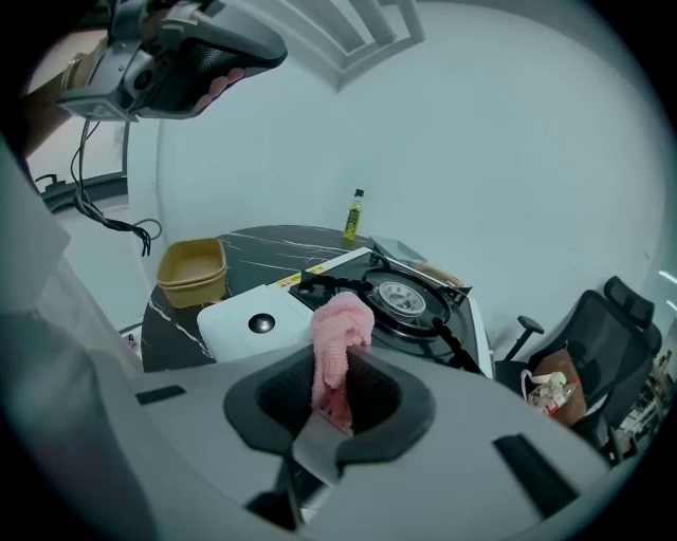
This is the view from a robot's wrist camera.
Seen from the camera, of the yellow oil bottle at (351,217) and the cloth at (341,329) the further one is the yellow oil bottle.
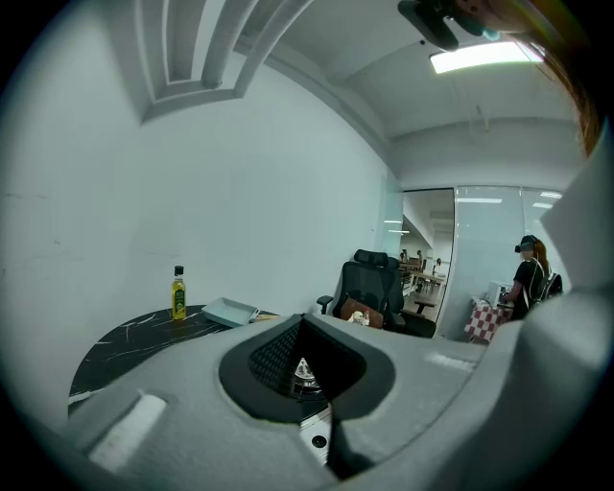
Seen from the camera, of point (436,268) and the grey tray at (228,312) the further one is point (436,268).
